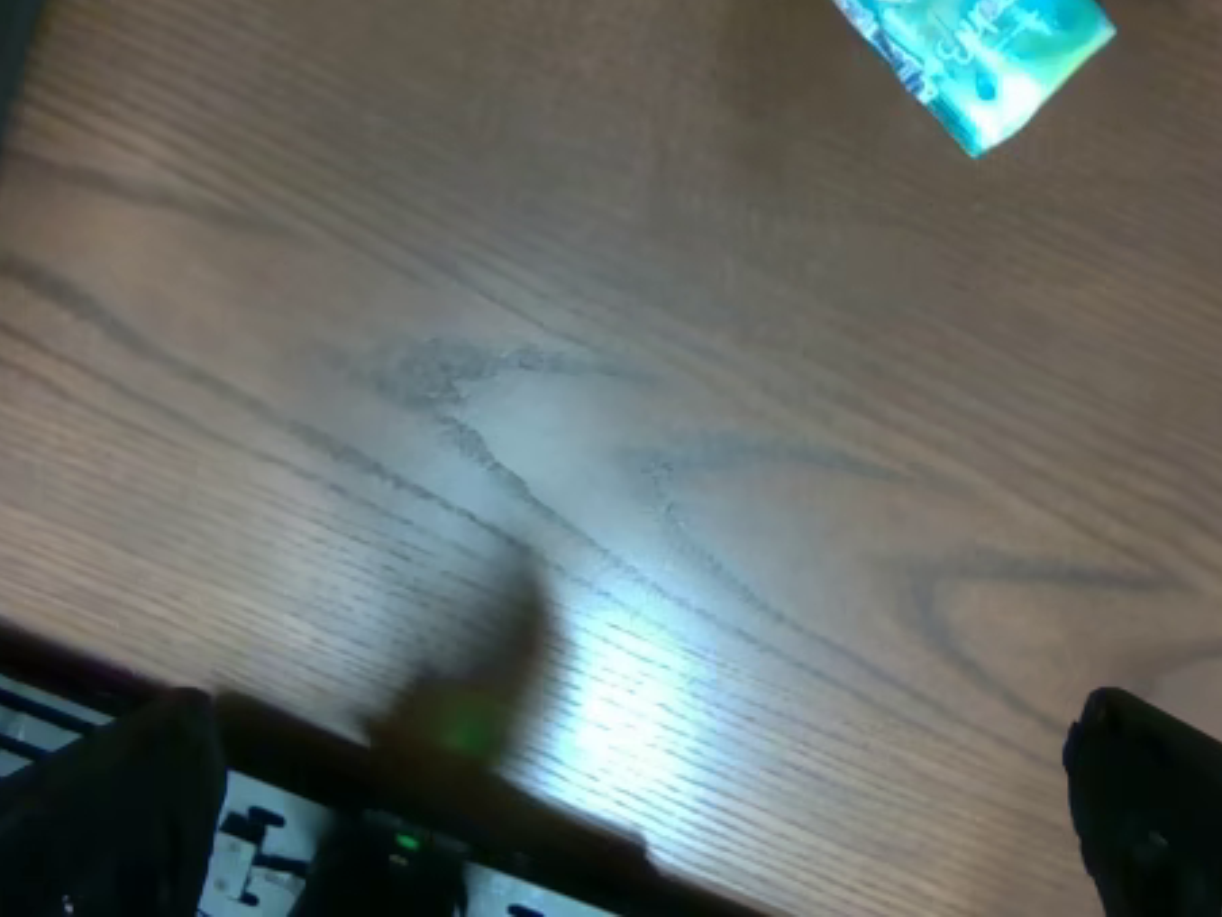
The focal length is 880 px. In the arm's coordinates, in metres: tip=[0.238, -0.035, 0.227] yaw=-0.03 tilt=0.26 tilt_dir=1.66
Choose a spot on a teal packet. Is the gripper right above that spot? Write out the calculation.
Teal packet: at (982, 20)
Spot straight below the gripper: (652, 394)
Offset right in the picture ≈ 0.100 m
Offset up in the picture ≈ 0.124 m
Picture right, in the arm's axes = (cos(yaw), sin(yaw)) = (cos(-0.03), sin(-0.03)) = (1.000, -0.030)
Picture up, in the arm's axes = (-sin(yaw), cos(yaw)) = (0.030, 1.000)
Move = offset right × picture right + offset up × picture up = 0.100 × (1.000, -0.030) + 0.124 × (0.030, 1.000) = (0.104, 0.121) m
Goal = tip + move = (0.238, -0.035) + (0.104, 0.121) = (0.342, 0.086) m
Length of the move = √(0.104² + 0.121²) = 0.160 m
Lined up (within 0.02 m)? 0.160 ≥ 0.02, so no
